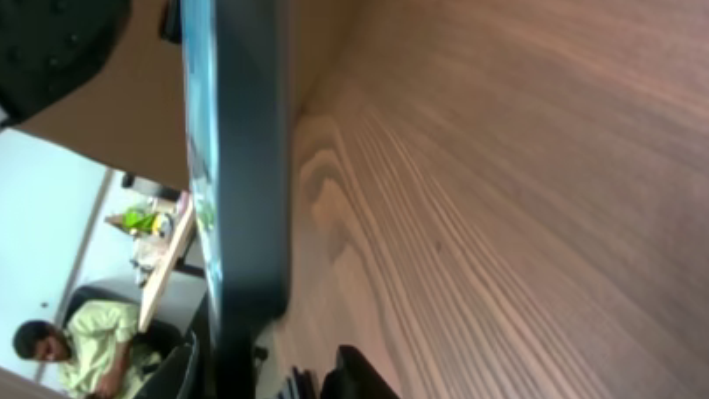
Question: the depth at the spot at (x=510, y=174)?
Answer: 39.2 centimetres

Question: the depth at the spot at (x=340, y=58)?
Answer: 75.4 centimetres

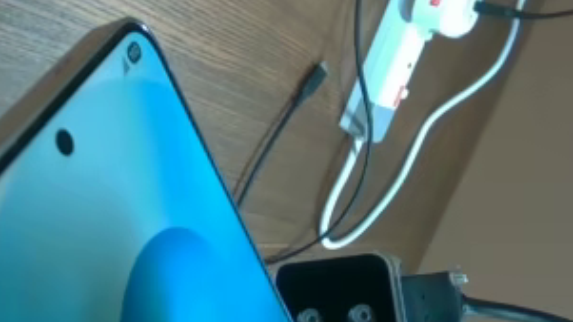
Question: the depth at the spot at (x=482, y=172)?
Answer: 87.5 centimetres

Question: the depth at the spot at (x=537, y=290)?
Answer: 83.2 centimetres

